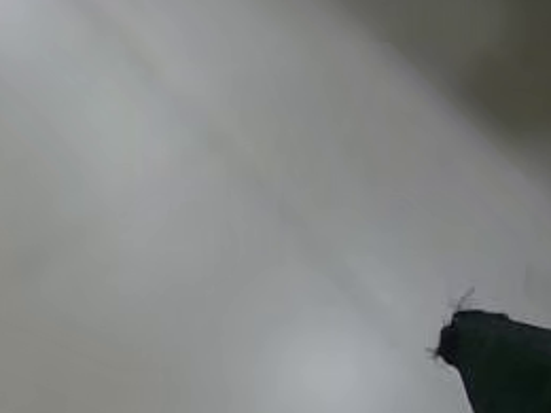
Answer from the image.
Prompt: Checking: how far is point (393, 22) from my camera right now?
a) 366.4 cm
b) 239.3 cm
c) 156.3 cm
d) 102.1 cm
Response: d) 102.1 cm

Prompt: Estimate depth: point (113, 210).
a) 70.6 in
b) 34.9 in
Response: b) 34.9 in

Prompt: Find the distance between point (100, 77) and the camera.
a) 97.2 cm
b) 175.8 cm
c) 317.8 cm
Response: a) 97.2 cm

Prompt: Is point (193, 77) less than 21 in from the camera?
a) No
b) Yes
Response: a) No

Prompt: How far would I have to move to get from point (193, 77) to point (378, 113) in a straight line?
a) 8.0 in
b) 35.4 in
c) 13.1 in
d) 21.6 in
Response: a) 8.0 in

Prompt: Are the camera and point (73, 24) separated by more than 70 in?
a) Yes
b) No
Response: b) No

